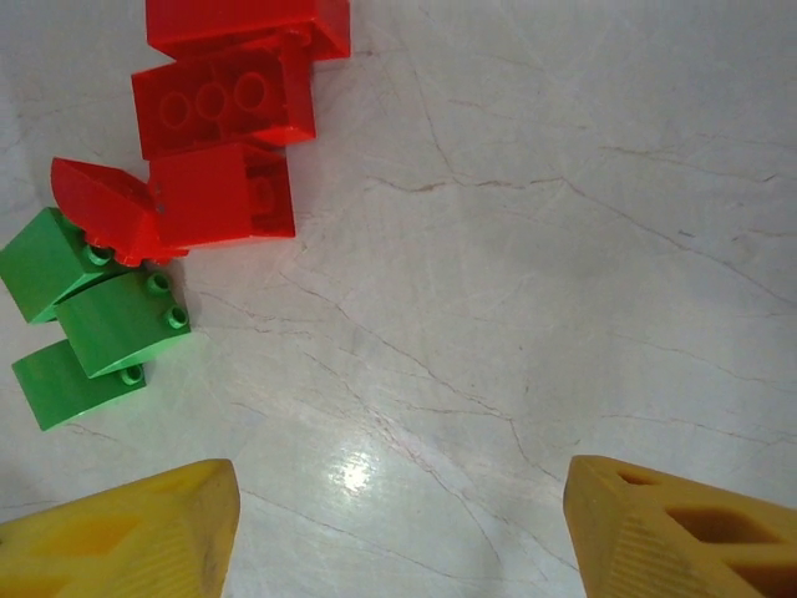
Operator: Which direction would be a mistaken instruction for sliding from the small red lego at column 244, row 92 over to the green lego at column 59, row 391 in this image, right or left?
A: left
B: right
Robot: B: right
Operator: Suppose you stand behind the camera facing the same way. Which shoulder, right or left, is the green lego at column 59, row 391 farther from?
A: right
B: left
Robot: A: right
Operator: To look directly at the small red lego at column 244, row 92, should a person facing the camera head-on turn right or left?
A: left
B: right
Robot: B: right
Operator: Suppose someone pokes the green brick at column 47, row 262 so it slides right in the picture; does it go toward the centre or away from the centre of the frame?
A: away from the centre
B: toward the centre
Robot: B: toward the centre
